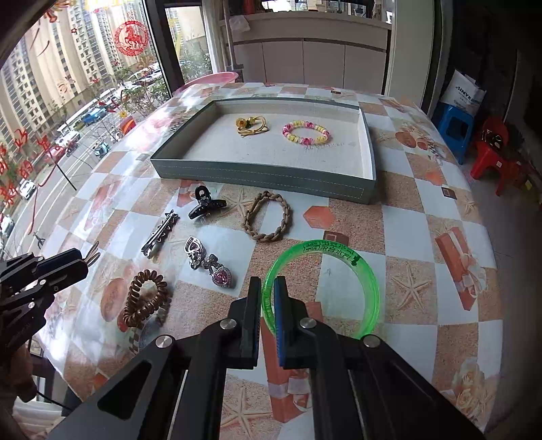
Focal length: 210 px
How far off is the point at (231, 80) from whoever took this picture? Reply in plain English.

Judging by eye, the point at (231, 80) is 900mm from the camera.

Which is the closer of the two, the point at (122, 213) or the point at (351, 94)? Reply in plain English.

In the depth comparison of the point at (122, 213) and the point at (351, 94), the closer one is the point at (122, 213).

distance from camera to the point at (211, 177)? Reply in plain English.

The range from the camera to the point at (211, 177) is 250mm.

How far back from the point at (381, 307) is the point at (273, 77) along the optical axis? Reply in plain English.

The camera's distance to the point at (273, 77) is greater than its distance to the point at (381, 307) by 1101mm.

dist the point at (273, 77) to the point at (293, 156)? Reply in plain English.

The point at (273, 77) and the point at (293, 156) sit about 1451mm from each other.

